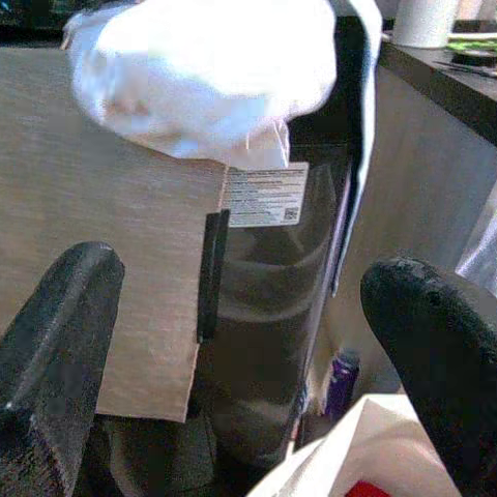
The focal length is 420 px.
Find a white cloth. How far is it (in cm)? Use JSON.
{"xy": [204, 71], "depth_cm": 21.4}
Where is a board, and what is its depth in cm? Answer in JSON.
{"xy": [28, 206], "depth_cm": 30.0}
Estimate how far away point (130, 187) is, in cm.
29.0
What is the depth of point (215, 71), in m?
0.21
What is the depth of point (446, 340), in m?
0.07
